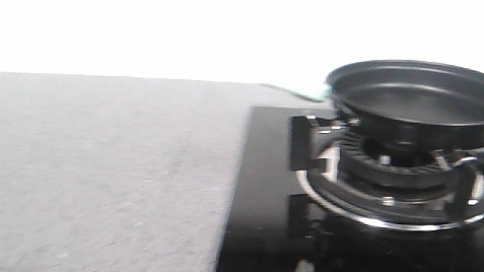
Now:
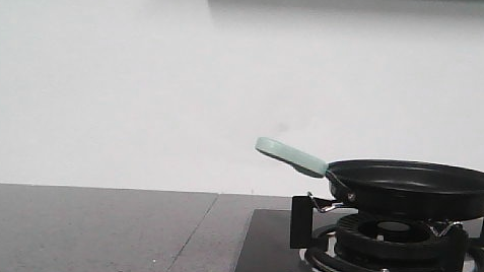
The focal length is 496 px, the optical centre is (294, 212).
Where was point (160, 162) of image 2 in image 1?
[147, 48]
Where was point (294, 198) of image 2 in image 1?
[294, 118]
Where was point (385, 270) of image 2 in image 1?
[388, 198]
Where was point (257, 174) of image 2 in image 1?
[254, 61]
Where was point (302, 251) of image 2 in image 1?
[303, 173]
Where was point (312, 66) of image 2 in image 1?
out of view
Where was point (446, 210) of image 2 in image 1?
[458, 140]
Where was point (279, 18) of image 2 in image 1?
out of view
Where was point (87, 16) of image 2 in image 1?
out of view
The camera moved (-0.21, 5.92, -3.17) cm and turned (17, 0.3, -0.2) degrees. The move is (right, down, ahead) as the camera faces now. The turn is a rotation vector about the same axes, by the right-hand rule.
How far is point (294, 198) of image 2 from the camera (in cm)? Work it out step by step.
Same point in image 1: (294, 118)
Lens distortion: small
Corrected for the turn = (294, 118) rotated by (-17, -0.3, 0.2) degrees = (291, 266)
Disparity in y = 266 - 198 = 68 px
Pixels from centre = 266 - 212 = 54 px
Depth = (focal length · move down - pixels from centre · move ahead) / disparity = (496 · 5.92 - 54 · (-3.17)) / 68 = (2936.32 - (-171.18)) / 68 = 3107.5 / 68 = 45.7 cm
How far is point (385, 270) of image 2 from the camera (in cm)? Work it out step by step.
Same point in image 1: (388, 198)
Lens distortion: small
Corrected for the turn = (388, 198) rotated by (-17, -0.3, 0.2) degrees = (388, 349)
Disparity in y = 349 - 270 = 79 px
Pixels from centre = 349 - 212 = 137 px
Depth = (focal length · move down - pixels from centre · move ahead) / disparity = (496 · 5.92 - 137 · (-3.17)) / 79 = (2936.32 - (-434.29)) / 79 = 3370.61 / 79 = 42.7 cm
